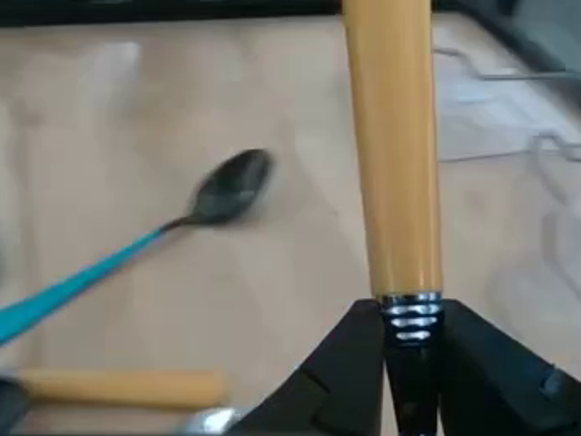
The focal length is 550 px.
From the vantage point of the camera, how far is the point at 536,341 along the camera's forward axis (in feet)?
1.041

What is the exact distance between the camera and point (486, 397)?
2.77 inches

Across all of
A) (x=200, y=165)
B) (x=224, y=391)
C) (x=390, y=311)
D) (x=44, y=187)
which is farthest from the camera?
(x=200, y=165)

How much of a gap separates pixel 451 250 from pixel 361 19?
0.292 m

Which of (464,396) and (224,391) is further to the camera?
(224,391)

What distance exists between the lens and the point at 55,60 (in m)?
0.495

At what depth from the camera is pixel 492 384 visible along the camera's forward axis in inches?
2.70

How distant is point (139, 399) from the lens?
0.272 m

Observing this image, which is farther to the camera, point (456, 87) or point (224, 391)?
point (456, 87)

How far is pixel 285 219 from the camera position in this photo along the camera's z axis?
1.238 ft

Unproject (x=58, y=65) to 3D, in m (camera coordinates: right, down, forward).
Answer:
(-0.194, -0.129, 0.489)

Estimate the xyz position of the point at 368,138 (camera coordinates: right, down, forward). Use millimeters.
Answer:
(15, -15, 100)

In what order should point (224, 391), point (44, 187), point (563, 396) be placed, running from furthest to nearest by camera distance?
point (44, 187)
point (224, 391)
point (563, 396)

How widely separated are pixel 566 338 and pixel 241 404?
20.0 cm

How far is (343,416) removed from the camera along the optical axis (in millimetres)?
61

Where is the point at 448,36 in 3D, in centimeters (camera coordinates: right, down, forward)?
(17.8, -20.4, 60.6)

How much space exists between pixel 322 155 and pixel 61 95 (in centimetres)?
21.3

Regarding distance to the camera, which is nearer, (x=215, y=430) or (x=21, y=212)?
(x=215, y=430)

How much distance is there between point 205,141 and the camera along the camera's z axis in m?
0.432

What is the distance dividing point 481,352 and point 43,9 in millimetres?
558

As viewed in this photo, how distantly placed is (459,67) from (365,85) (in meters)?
0.502

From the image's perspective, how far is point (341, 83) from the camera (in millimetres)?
513

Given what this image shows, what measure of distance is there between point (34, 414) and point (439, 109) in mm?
391
